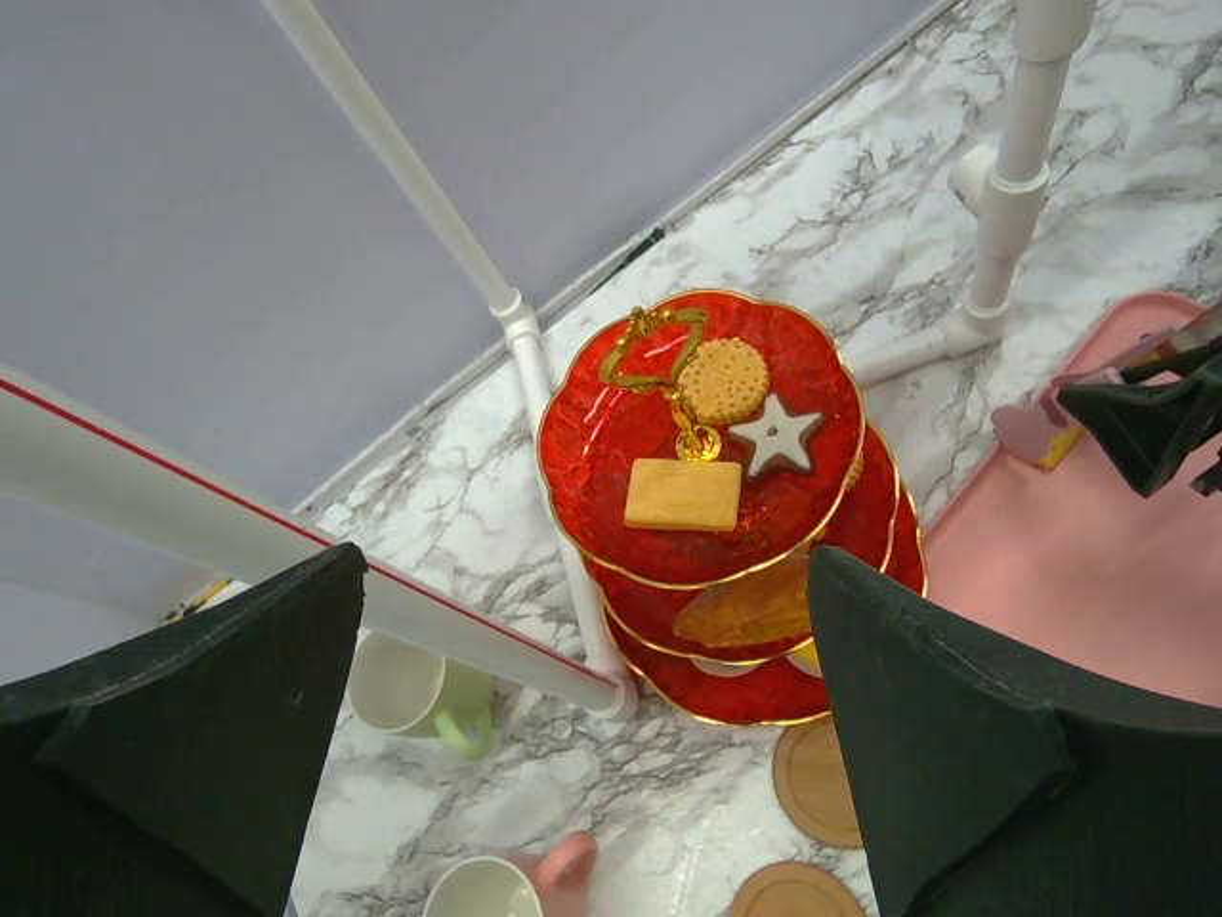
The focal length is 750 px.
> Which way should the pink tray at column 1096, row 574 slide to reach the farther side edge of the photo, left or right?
left
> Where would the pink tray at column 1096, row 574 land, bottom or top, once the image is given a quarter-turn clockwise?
bottom
